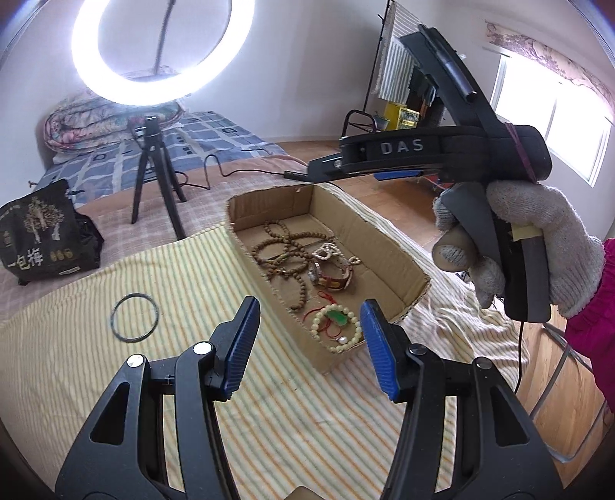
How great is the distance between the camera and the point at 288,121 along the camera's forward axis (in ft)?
5.797

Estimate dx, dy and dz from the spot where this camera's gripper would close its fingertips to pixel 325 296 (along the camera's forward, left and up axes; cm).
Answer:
(15.8, -2.1, -3.3)

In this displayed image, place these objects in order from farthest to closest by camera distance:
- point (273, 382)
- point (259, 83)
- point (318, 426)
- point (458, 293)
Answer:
point (259, 83) > point (458, 293) > point (273, 382) > point (318, 426)

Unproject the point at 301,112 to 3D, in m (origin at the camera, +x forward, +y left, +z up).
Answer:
(1.766, 0.061, 1.080)

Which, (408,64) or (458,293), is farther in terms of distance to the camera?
(408,64)

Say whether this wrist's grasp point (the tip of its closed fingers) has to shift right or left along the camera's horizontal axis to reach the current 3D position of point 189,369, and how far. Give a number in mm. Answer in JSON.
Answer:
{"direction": "left", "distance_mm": 39}

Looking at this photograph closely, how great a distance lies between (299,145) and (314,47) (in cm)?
86.3

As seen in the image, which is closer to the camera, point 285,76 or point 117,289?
point 117,289

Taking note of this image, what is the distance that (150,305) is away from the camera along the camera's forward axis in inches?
9.28

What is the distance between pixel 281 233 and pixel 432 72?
0.306 meters

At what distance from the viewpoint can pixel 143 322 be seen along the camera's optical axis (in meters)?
0.216

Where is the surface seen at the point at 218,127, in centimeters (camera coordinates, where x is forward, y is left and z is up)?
(96.7, 42.3, 54.2)

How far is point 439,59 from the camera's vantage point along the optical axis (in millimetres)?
92

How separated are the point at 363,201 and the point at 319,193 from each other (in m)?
0.904

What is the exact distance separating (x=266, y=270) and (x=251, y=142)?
664 millimetres

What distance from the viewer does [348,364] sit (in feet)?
0.746

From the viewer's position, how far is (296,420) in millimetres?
175

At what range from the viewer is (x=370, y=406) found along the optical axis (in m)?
0.192

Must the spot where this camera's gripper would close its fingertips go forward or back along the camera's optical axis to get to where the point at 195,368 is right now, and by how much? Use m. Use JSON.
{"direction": "back", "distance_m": 0.068}

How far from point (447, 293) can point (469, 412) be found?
33.6cm

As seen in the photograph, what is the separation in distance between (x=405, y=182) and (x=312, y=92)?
41.61 inches

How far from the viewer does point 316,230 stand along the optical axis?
0.389 meters

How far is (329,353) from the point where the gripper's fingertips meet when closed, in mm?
76

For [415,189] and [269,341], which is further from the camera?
[415,189]

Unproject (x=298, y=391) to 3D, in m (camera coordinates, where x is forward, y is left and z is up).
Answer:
(0.199, 0.009, -0.146)

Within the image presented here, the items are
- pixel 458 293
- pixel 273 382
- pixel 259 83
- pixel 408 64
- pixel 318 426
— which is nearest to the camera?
pixel 318 426

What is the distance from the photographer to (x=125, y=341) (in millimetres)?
190
